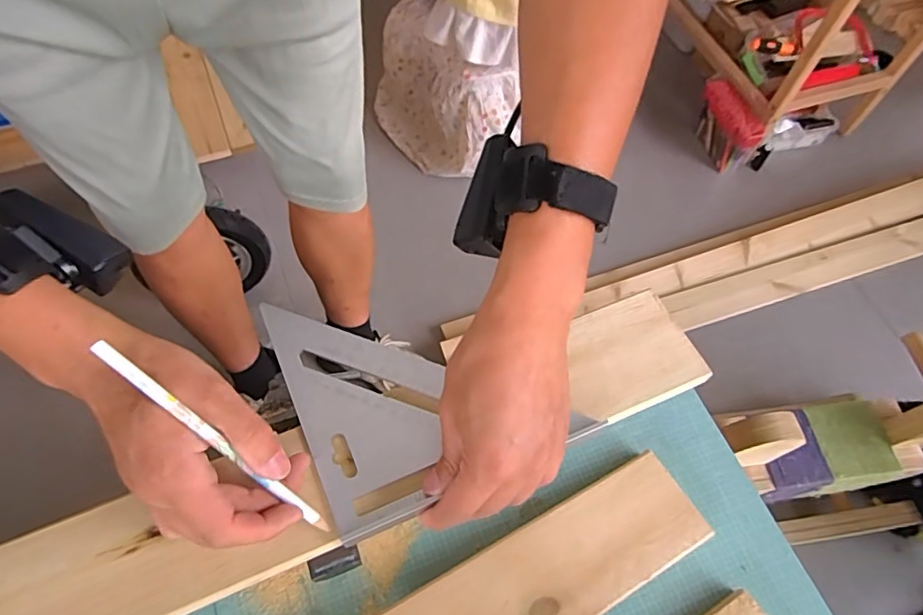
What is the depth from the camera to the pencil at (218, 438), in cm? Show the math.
Opposite edges: (94, 343), (328, 530)
Physical span across the line of sight ≈ 16.3 cm
Span in the image = √((328 − 94)² + (530 − 343)²) = 300 px
Focal length ≈ 550 px
Depth = focal length × physical span ÷ span in the image = 550 × 16.3 ÷ 300 = 29.9 cm
